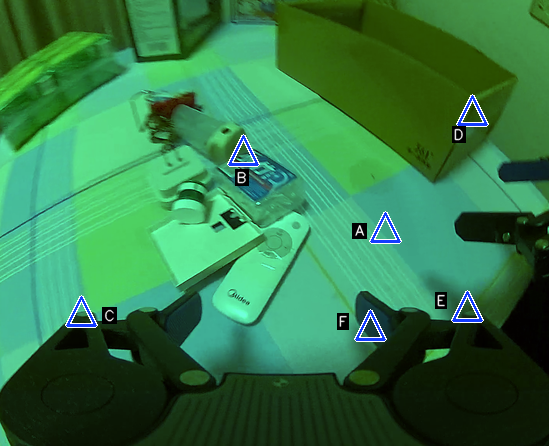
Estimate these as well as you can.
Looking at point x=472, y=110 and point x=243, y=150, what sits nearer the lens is point x=472, y=110.
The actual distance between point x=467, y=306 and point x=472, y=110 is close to 196 millimeters.
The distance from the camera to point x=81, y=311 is 226 millimeters.
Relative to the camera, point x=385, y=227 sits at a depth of 286 millimeters.
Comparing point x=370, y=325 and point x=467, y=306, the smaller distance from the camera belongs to point x=370, y=325.
